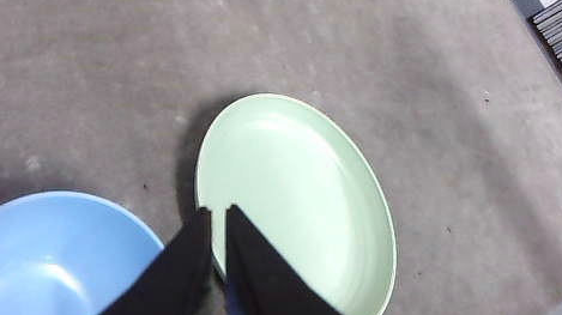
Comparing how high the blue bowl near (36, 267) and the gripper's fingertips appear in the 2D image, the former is lower.
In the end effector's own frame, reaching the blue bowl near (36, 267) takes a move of 4.3 inches to the left, 5.6 inches down and 6.4 inches forward.
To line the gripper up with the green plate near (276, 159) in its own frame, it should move 1.9 inches to the right and 5.9 inches down.
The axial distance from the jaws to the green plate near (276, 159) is 12.5 inches.
